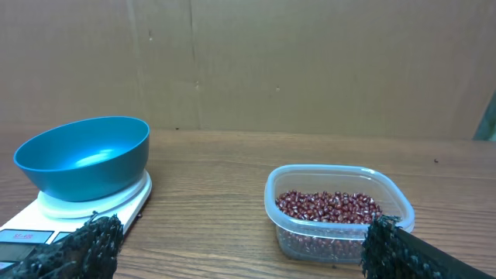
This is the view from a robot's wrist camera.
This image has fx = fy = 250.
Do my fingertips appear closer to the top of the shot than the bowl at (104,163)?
no
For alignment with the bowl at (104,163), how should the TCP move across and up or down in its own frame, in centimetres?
17.2 centimetres left, 8.1 centimetres down
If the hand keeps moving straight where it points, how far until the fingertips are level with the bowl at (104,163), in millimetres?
189 millimetres
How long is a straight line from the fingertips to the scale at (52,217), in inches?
13.5 inches
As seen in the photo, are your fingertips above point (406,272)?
yes
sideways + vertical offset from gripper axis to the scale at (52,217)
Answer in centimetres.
25.0 centimetres left, 15.5 centimetres down
